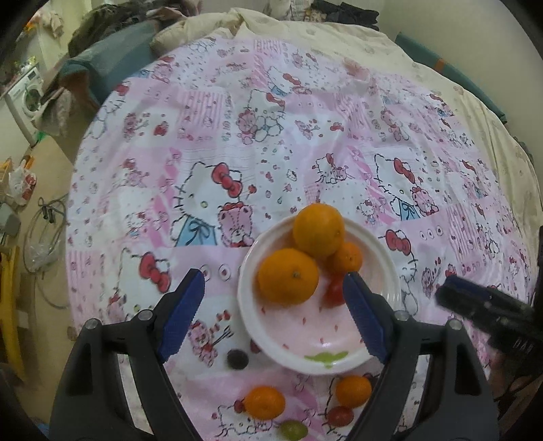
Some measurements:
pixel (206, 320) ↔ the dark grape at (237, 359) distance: 2.2 in.
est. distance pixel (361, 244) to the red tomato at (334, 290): 3.1 in.
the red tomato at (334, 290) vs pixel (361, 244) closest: The red tomato at (334, 290).
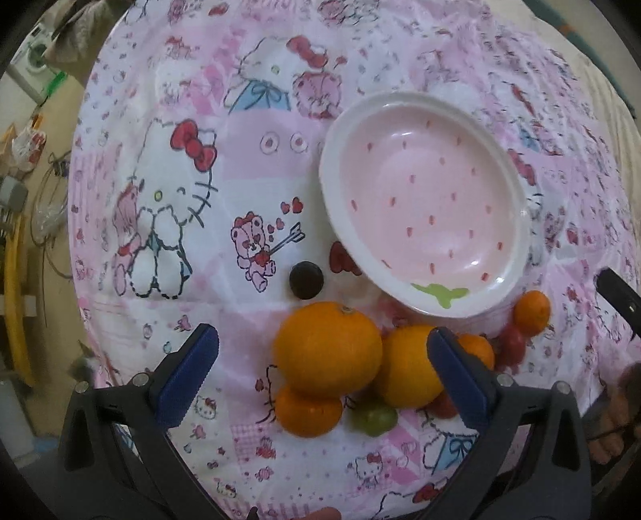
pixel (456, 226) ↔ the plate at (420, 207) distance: 1.5 in.
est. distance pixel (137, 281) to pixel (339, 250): 5.8 in.
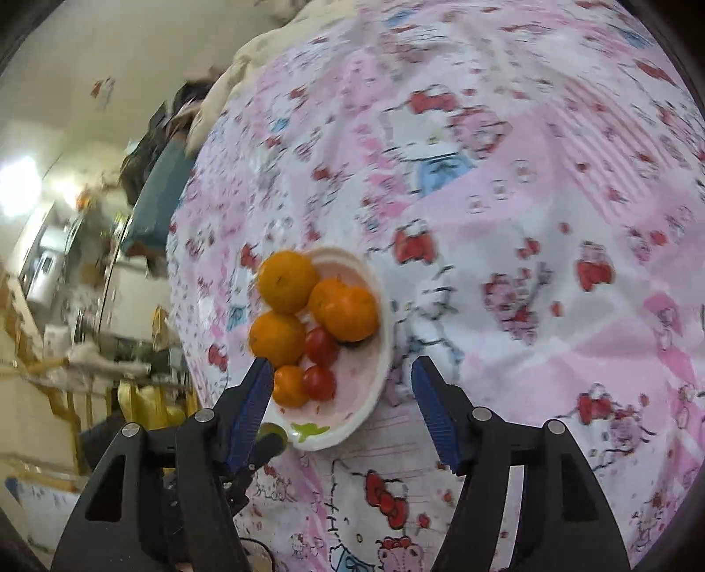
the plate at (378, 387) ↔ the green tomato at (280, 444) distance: 4.0 in.
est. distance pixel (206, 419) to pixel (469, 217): 7.5 in.
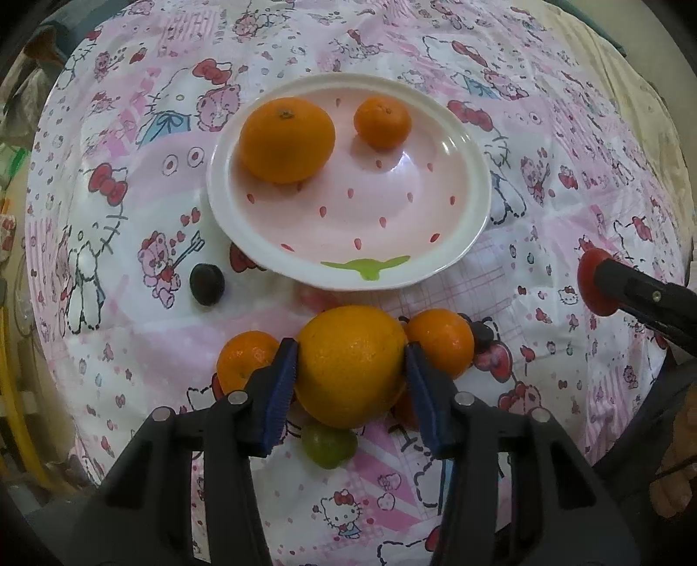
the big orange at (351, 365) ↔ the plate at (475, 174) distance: 6.3 in.
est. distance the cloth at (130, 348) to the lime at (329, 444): 5.3 in.
